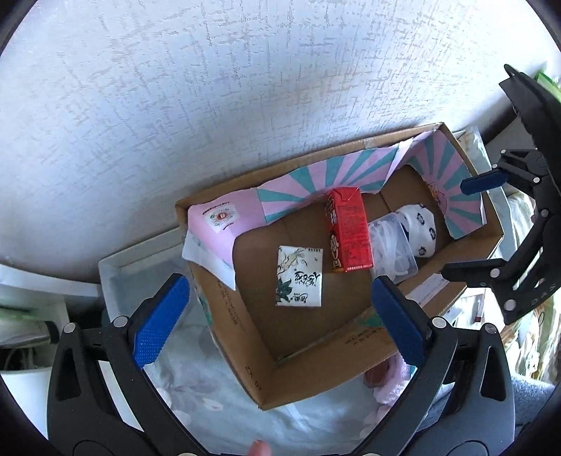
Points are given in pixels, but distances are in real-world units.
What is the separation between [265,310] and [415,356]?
17.2 cm

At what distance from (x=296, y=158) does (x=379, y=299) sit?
124 millimetres

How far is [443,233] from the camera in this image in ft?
0.776

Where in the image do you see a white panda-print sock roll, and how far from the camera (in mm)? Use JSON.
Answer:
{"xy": [422, 229], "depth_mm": 223}

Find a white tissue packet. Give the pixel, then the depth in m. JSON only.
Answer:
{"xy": [299, 276], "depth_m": 0.219}

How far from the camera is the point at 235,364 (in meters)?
0.126

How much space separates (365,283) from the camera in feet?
0.739

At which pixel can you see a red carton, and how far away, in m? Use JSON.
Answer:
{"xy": [349, 229], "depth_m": 0.199}

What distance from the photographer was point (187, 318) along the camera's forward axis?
8.22 inches

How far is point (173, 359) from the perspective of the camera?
0.193m

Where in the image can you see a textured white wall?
(210, 88)

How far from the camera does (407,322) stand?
6.7cm

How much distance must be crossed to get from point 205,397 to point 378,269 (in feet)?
0.838

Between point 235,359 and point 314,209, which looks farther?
point 314,209

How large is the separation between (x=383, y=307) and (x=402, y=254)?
0.163 m

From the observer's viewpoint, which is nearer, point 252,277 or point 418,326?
point 418,326

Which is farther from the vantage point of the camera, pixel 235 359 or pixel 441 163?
pixel 441 163

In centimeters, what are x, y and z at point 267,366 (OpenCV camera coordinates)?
(-1.2, 13.6, 17.3)

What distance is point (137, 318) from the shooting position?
0.065 meters

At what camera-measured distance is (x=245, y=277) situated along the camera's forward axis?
0.219m

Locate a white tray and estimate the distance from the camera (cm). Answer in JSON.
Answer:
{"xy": [115, 274], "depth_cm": 20.2}

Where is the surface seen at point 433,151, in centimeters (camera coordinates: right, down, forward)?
(19.2, -9.1, 21.0)

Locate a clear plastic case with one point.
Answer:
[392,249]
